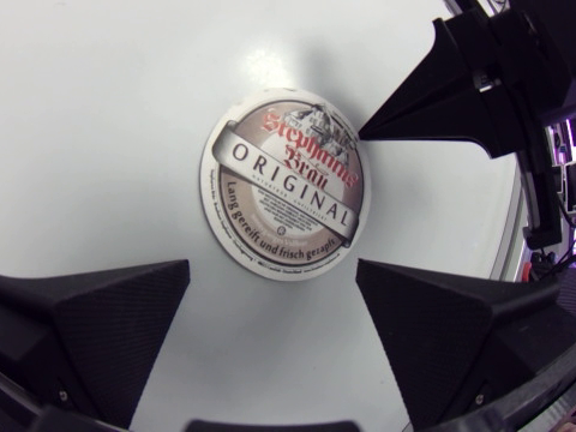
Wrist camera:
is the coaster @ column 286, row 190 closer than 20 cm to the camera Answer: Yes
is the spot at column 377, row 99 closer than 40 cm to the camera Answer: Yes
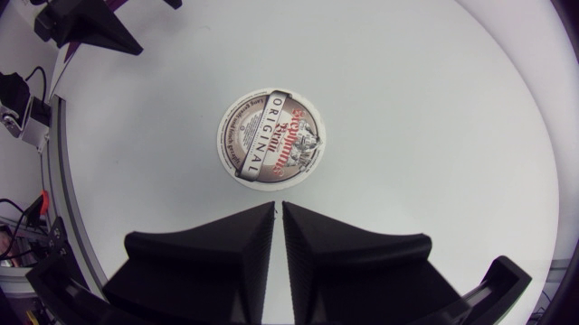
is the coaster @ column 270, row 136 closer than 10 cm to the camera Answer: No
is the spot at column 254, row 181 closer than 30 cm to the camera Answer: Yes
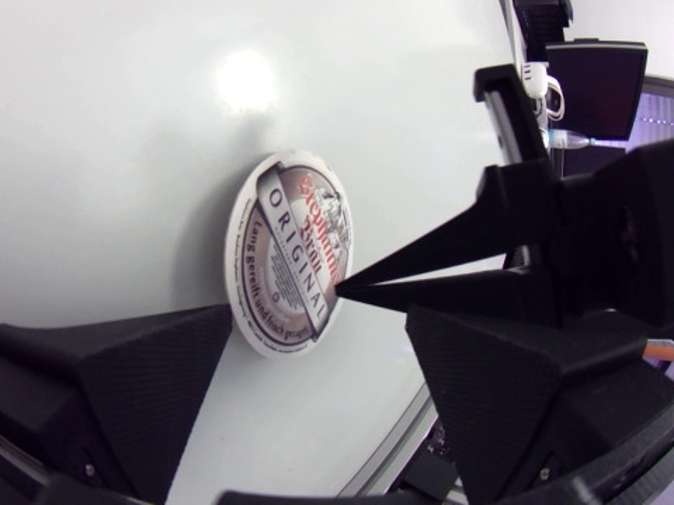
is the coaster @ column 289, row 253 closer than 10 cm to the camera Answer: No
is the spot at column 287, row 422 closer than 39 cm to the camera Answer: Yes
